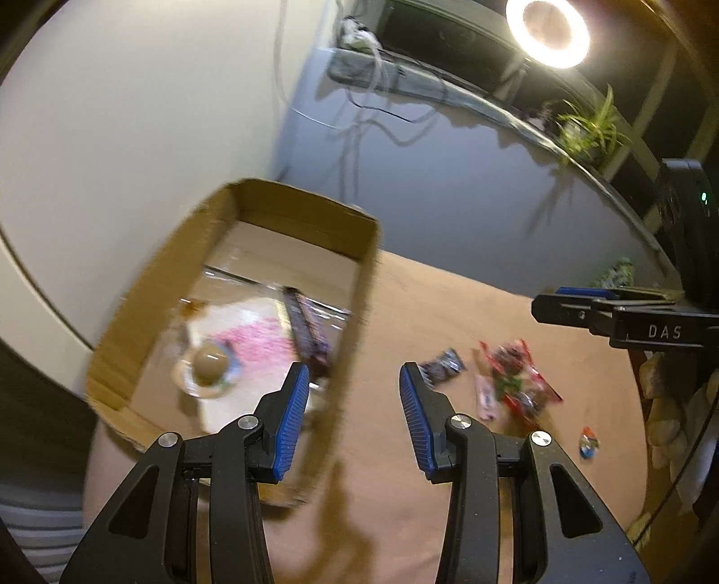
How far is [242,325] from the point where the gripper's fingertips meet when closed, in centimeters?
10.4

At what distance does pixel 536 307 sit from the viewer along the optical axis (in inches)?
5.85

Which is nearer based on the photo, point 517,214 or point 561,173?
point 561,173

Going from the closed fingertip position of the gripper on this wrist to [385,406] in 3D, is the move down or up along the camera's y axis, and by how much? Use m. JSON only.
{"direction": "down", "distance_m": 0.060}

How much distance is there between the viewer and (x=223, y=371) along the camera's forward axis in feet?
0.545

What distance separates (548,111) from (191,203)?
1.478m

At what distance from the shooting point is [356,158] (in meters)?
0.628

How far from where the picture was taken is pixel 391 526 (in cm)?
16.5

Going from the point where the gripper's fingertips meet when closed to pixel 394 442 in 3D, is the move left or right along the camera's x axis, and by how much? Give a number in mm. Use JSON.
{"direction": "right", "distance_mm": 33}

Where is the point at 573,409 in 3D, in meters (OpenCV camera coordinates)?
(0.300, 0.154, 0.270)

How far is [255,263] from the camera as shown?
0.272m

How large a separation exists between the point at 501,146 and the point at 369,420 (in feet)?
2.160

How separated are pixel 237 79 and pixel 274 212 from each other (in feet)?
0.616

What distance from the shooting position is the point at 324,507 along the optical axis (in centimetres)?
16.5

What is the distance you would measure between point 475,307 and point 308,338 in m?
0.220

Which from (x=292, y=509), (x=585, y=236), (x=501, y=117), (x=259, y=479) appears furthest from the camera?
(x=585, y=236)

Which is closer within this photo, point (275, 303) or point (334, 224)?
point (275, 303)

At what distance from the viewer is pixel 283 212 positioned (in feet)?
0.951

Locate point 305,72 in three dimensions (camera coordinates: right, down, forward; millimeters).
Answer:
(-107, -483, 440)

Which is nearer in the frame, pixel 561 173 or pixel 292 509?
pixel 292 509

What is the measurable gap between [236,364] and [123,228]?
0.154 m

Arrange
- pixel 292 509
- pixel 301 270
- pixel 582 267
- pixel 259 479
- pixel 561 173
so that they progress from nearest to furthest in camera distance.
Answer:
pixel 259 479 → pixel 292 509 → pixel 301 270 → pixel 561 173 → pixel 582 267

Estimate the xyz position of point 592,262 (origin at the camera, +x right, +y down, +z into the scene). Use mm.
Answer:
(857, -127, 719)

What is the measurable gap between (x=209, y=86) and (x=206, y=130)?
5.5cm

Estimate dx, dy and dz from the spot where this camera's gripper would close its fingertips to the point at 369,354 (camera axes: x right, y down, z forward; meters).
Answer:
(0.013, 0.018, 0.123)

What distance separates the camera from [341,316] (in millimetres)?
265

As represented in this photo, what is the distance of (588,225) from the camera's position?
24.45 inches
